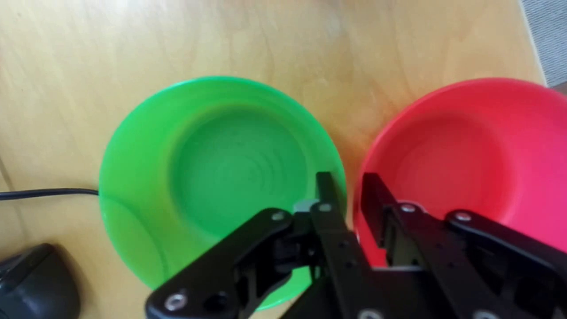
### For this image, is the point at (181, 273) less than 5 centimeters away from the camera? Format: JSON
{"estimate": false}

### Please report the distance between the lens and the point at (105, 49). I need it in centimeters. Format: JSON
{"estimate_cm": 18.5}

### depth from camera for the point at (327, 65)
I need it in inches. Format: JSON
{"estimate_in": 7.3}

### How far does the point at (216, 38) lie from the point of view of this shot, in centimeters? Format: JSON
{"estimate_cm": 18.3}

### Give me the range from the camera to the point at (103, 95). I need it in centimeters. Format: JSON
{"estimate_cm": 19.1}

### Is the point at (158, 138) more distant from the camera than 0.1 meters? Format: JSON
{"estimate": true}

